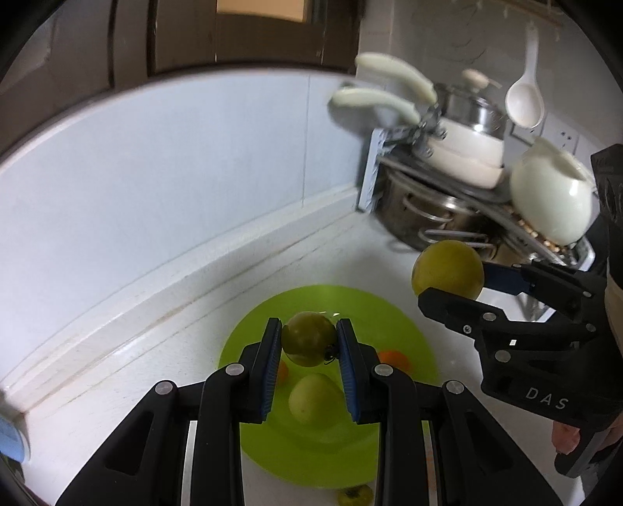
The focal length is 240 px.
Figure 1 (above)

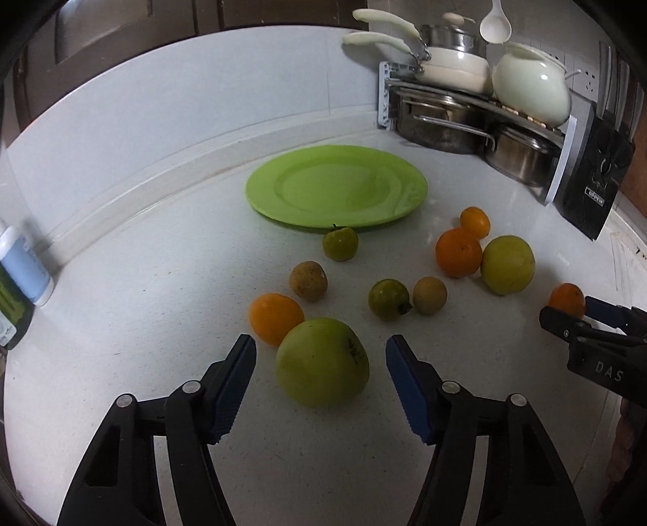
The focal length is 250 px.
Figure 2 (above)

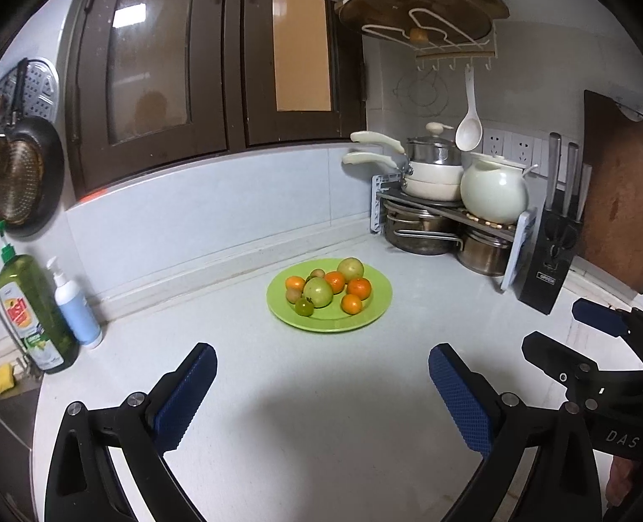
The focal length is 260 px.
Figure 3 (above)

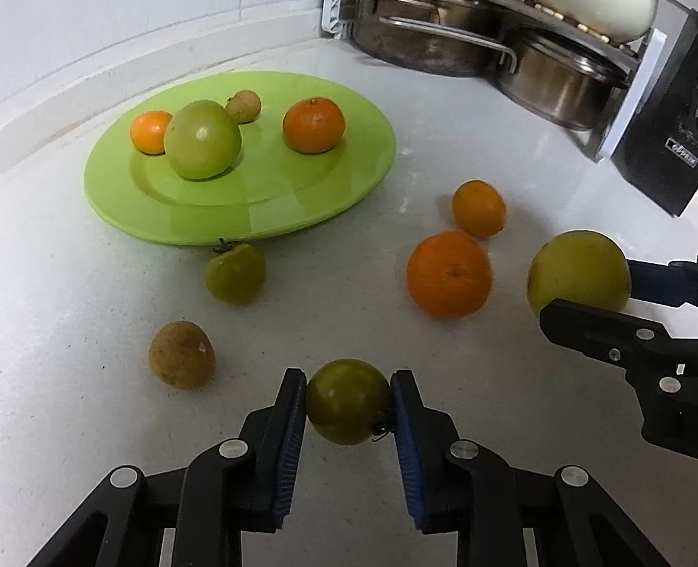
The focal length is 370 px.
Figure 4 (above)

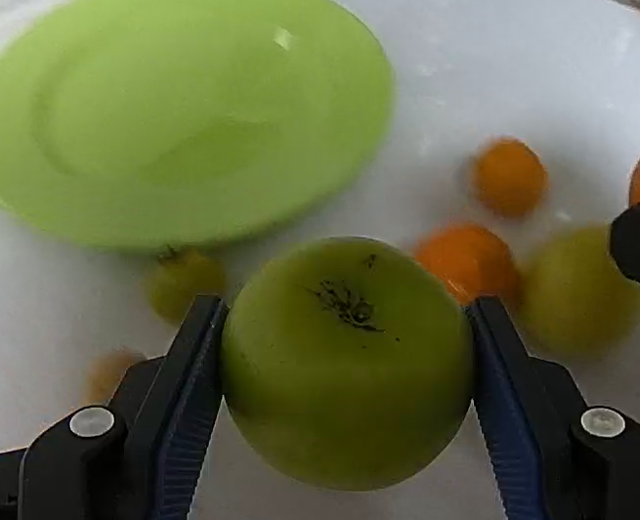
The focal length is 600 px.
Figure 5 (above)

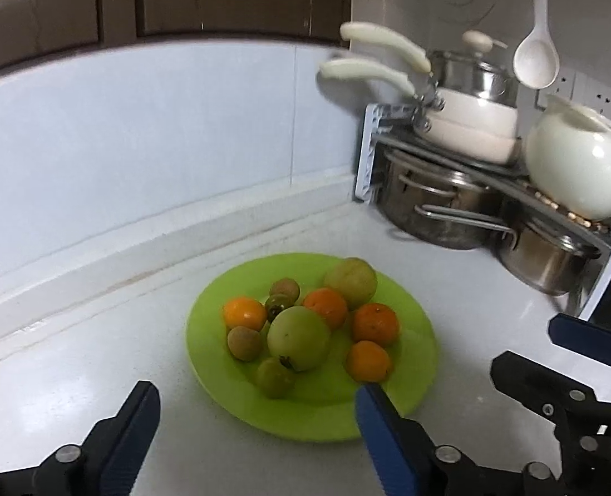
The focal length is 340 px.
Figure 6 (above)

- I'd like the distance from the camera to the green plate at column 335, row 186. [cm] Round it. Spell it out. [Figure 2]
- Thirty centimetres
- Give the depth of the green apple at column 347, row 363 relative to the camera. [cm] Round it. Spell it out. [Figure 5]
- Ten centimetres
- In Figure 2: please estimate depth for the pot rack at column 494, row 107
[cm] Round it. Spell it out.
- Twenty-six centimetres
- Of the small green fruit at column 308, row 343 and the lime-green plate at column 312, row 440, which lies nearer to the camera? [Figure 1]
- The small green fruit
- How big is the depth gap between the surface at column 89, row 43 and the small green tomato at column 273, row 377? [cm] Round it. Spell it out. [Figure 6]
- Four centimetres
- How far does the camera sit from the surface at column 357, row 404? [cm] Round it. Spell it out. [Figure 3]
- Twenty-seven centimetres
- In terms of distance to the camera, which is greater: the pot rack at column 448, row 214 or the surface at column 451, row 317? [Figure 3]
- The pot rack at column 448, row 214
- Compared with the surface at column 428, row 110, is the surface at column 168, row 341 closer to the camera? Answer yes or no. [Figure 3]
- Yes
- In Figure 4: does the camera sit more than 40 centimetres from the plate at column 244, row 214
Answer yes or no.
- No
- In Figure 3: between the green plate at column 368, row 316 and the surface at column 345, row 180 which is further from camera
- The surface at column 345, row 180
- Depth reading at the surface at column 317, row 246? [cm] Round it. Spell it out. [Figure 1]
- Thirty-seven centimetres
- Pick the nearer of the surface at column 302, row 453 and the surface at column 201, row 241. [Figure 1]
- The surface at column 302, row 453
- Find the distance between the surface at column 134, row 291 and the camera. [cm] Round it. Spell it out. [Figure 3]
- Forty-three centimetres
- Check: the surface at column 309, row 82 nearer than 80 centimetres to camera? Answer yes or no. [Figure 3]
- Yes
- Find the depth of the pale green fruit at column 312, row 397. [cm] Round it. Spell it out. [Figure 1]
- Seventeen centimetres
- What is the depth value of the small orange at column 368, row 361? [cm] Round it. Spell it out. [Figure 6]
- Twenty-five centimetres
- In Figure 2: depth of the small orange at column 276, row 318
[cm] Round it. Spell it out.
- Fifteen centimetres
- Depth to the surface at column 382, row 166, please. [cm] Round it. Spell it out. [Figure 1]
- Thirty-eight centimetres
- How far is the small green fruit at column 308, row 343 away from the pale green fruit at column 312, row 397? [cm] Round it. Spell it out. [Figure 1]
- Nine centimetres
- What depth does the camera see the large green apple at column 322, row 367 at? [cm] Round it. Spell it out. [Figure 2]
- Eleven centimetres
